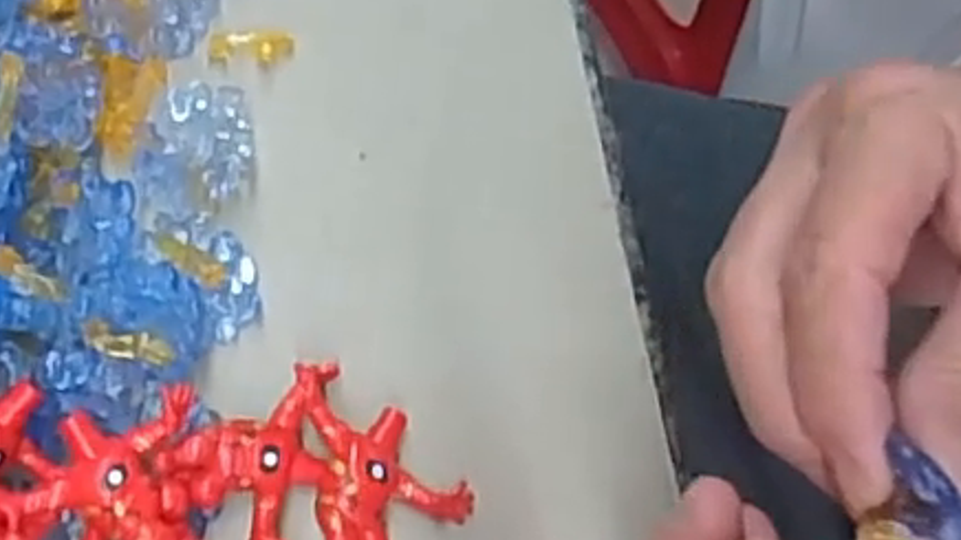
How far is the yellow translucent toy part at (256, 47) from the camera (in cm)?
36.1
